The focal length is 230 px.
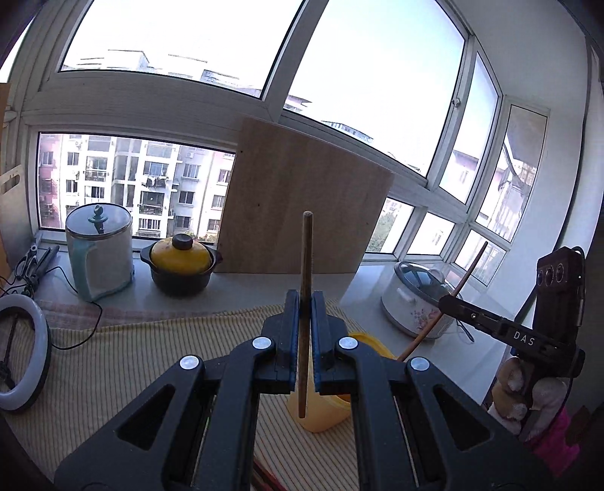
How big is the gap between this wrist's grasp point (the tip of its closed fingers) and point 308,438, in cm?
31.7

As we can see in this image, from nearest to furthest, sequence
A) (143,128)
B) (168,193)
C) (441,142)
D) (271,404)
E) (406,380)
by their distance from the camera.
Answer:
(406,380)
(271,404)
(143,128)
(168,193)
(441,142)

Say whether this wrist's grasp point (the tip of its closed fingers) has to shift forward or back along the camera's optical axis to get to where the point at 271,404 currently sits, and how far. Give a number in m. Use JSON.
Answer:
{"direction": "forward", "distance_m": 0.186}

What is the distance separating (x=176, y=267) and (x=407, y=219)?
3.582 feet

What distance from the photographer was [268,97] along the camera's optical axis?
49.8 centimetres

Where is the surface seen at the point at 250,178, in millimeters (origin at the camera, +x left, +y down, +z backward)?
(129, -148, -546)

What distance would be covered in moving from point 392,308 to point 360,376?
649 millimetres

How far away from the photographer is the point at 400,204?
1054 millimetres

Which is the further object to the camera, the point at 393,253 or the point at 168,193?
the point at 393,253

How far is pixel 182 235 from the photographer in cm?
47.8

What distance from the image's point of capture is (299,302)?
0.110m

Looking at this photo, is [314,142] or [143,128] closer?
[143,128]

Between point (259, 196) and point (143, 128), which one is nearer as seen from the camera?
point (143, 128)

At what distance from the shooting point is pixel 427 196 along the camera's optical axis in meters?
1.012

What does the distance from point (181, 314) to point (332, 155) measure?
0.560 m

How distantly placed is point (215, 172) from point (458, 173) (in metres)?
1.390

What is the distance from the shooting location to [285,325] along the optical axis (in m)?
0.089

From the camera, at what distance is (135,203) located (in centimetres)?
51.7

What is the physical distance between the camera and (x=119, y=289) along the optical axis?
1.278ft

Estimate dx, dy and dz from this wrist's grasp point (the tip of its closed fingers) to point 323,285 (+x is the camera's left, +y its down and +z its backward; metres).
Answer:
(-0.066, 0.116, -0.614)

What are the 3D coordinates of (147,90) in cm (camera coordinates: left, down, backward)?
(34.4, -32.9, -34.8)

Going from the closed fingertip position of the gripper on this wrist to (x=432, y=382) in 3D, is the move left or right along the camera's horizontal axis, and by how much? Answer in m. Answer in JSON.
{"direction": "right", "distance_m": 0.040}

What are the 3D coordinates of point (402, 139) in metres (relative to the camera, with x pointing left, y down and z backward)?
(-0.425, -0.423, -0.869)

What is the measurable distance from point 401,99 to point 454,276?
1.294 metres

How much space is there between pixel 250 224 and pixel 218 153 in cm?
21.6

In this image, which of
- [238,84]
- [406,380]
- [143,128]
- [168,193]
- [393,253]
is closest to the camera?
[406,380]

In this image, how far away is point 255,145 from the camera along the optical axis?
517 millimetres
